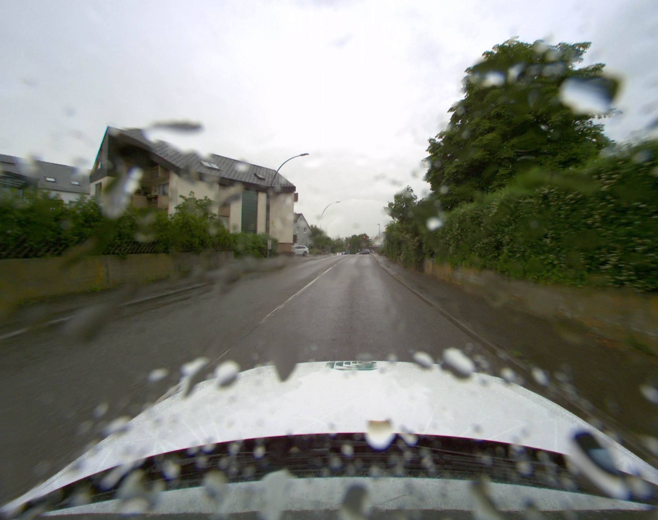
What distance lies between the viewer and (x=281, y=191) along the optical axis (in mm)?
36876

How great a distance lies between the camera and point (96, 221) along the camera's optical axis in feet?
33.4

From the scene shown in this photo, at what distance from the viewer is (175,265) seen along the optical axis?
13657 millimetres

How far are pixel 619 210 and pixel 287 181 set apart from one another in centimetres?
3806

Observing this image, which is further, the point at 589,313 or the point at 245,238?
the point at 245,238

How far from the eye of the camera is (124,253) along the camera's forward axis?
426 inches

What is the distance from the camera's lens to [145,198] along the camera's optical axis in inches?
1137

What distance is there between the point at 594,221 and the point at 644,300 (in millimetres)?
1265

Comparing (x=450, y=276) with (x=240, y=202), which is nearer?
(x=450, y=276)

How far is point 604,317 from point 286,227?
35.9m

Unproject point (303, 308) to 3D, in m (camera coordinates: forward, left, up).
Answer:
(7.85, 0.62, -1.16)

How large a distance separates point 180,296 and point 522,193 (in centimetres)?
973

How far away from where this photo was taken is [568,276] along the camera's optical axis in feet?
17.1

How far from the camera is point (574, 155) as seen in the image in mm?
12198

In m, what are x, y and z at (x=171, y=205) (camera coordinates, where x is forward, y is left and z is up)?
(28.03, 13.69, 4.73)

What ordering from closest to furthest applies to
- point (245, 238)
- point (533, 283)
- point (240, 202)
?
point (533, 283) < point (245, 238) < point (240, 202)

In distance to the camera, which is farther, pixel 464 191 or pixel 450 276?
pixel 464 191

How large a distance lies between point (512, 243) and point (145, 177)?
30945 mm

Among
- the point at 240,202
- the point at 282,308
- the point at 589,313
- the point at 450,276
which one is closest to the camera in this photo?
the point at 589,313

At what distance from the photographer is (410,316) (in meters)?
6.58

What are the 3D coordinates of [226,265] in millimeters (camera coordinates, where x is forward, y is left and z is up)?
(18697, 5936, -298)

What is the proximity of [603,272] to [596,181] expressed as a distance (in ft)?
4.44

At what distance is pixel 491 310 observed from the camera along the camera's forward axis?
6.53 m
